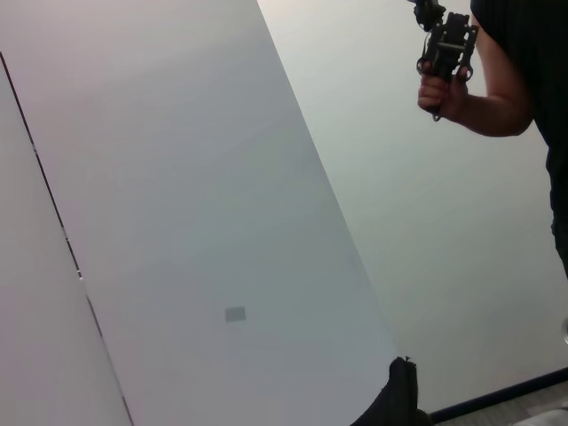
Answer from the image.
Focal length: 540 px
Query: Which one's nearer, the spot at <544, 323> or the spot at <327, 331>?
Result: the spot at <327, 331>
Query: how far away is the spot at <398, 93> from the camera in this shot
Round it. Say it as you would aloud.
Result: two hundred fourteen centimetres
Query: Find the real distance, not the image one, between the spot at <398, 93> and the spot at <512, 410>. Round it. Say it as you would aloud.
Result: one hundred thirty-three centimetres
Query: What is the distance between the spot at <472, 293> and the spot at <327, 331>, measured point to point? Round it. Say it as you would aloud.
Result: one hundred fifty-two centimetres
